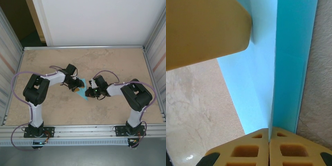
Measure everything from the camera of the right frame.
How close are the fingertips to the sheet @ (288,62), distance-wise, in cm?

About 4.6 cm from the sheet @ (288,62).

